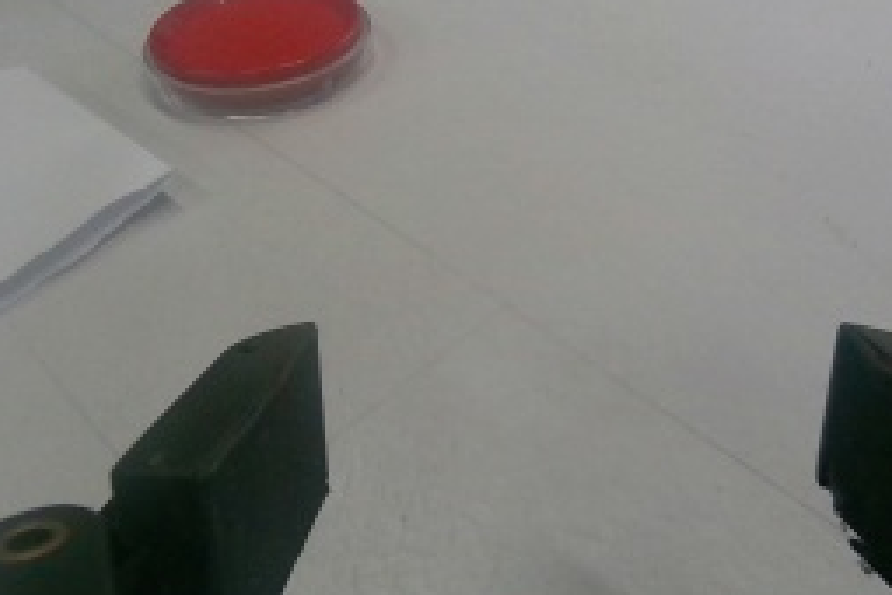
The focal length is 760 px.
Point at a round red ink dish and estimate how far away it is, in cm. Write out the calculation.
Pixel: (257, 43)
Endpoints: (148, 49), (365, 49)
Span in the image = 365 - 148 = 217 px
True span ≈ 7.5 cm
Distance = focal length × true span / span in the image = 760 × 7.5 / 217 = 26.3 cm
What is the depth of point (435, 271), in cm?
20.6
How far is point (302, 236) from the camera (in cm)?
21.6
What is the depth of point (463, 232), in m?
0.216
